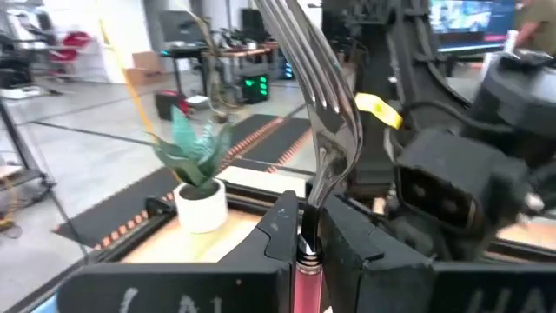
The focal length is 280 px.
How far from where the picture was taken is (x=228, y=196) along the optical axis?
0.64m

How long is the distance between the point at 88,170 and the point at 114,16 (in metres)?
3.99

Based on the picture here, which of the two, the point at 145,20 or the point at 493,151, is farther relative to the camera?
the point at 145,20

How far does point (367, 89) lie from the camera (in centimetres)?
42.9

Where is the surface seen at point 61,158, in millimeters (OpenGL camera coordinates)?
(-2365, 6, -3005)

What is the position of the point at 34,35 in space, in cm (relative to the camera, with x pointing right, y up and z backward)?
(-444.8, 224.0, -503.9)

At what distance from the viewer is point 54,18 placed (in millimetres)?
5189

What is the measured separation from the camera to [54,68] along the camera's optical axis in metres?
5.40

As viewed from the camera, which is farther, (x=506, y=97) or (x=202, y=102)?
(x=202, y=102)

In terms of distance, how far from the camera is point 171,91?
417.5 centimetres

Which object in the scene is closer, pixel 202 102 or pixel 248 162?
pixel 248 162

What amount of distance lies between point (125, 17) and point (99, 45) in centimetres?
82.4

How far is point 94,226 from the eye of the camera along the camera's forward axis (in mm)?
1942

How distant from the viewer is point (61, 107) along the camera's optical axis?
463.2 cm

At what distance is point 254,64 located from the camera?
523.3cm

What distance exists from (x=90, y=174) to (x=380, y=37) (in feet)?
9.83

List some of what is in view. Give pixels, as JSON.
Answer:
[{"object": "fork", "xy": [322, 113]}]

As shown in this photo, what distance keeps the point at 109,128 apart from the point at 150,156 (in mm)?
1382
